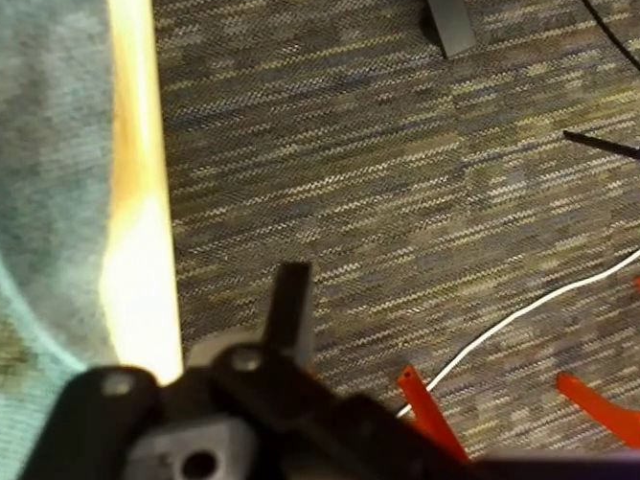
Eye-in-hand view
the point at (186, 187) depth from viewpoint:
1.22 m
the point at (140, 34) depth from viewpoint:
0.17 m
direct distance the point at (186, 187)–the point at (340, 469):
1.16 m
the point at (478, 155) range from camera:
1.34 m
